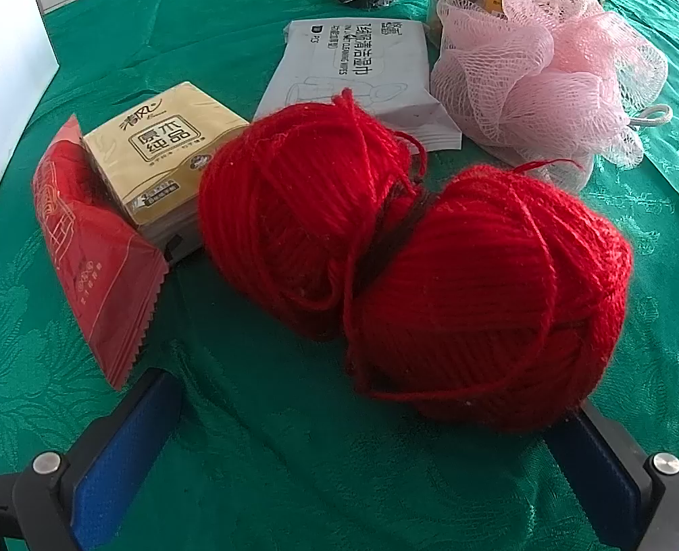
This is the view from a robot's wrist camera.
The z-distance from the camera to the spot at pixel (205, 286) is 134 millimetres.
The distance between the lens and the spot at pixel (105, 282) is 110 millimetres.
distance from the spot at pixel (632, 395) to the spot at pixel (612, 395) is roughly 9 millimetres
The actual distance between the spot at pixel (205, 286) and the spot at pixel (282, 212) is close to 55 millimetres.
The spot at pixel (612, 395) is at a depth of 109 millimetres.
